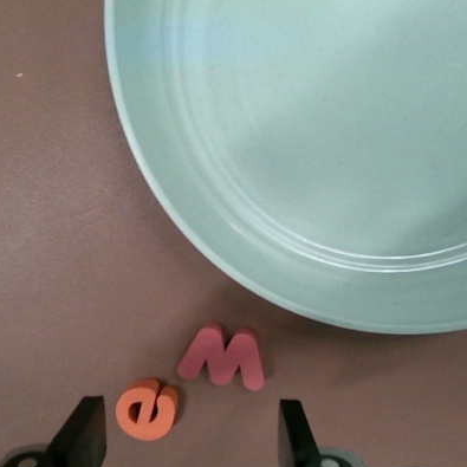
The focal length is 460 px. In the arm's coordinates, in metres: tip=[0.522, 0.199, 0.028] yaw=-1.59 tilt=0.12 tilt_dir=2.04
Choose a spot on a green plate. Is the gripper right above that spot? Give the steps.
Green plate: pixel (199, 231)
Going straight down, the gripper lands at: (206, 378)
Error right in the picture ≈ 0.003 m
Error up in the picture ≈ 0.068 m
Picture right, in the arm's axes = (cos(yaw), sin(yaw)) = (cos(-1.59), sin(-1.59)) = (-0.019, -1.000)
Picture up, in the arm's axes = (-sin(yaw), cos(yaw)) = (1.000, -0.019)
Move = error right · picture right + error up · picture up = 0.003 · (-0.019, -1.000) + 0.068 · (1.000, -0.019) = (0.068, -0.004) m
Target = tip + move = (0.522, 0.199) + (0.068, -0.004) = (0.590, 0.195) m
Distance to move = √(0.068² + (-0.004)²) = 0.068 m
Lined up (within 0.02 m)? 0.068 ≥ 0.02, so no
